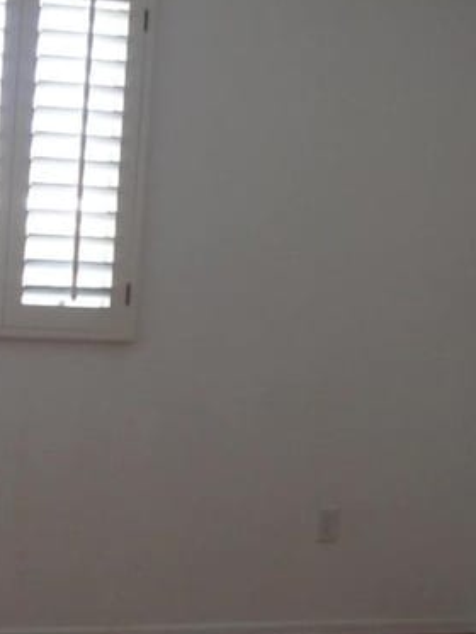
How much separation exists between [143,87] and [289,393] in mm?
1106

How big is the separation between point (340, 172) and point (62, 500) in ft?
4.59

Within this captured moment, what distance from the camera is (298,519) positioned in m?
4.88

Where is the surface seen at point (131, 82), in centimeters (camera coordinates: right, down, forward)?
(-33, -73, 454)

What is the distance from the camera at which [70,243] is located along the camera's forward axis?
14.8 ft

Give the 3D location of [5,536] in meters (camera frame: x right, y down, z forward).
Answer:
(-0.73, 0.69, 4.56)

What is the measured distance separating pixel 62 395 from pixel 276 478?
2.56 ft

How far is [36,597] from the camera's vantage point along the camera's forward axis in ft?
15.1

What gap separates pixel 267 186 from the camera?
4.74 meters

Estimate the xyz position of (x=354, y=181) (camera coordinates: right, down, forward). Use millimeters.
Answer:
(382, -448, 4834)

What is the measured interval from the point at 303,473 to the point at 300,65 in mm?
1337

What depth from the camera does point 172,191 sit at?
15.2 ft

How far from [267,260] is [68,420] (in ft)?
2.72

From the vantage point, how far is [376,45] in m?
4.82

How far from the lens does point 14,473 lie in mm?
4540

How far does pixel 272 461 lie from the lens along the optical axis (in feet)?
15.8

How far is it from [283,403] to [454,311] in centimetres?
68

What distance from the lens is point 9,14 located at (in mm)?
4384
